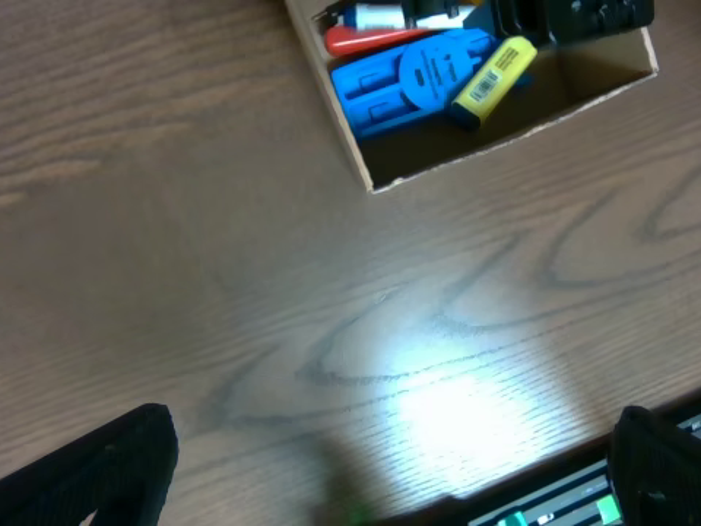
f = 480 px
Tell me how wide the blue magnetic whiteboard duster is.
Answer:
5.1 cm.
What's the physical length of the blue magnetic whiteboard duster?
Answer:
11.6 cm.
Using depth, how far is the box located at 581,73 from the blue magnetic whiteboard duster located at 396,86?
Answer:
14.3 cm.
